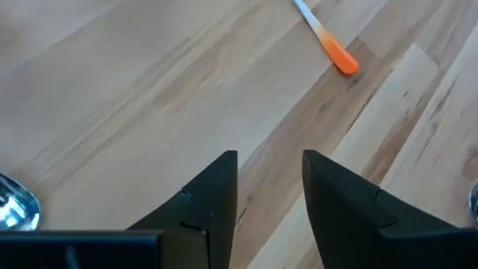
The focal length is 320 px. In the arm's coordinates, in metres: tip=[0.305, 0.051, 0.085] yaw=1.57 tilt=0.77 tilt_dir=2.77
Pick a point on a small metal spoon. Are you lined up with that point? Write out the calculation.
Small metal spoon: at (349, 65)
Going straight down, the gripper lands at: (210, 193)
Gap right in the image ≈ 0.111 m
Gap up in the image ≈ 0.104 m
Image right, in the arm's axes = (cos(yaw), sin(yaw)) = (cos(1.57), sin(1.57)) = (0.001, 1.000)
Image up, in the arm's axes = (-sin(yaw), cos(yaw)) = (-1.000, 0.001)
Move = gap right · image right + gap up · image up = 0.111 · (0.001, 1.000) + 0.104 · (-1.000, 0.001) = (-0.104, 0.111) m
New position = tip + move = (0.305, 0.051) + (-0.104, 0.111) = (0.201, 0.162) m
Length of the move = √((-0.104)² + 0.111²) = 0.152 m
Lined up (within 0.02 m)? 0.152 ≥ 0.02, so no
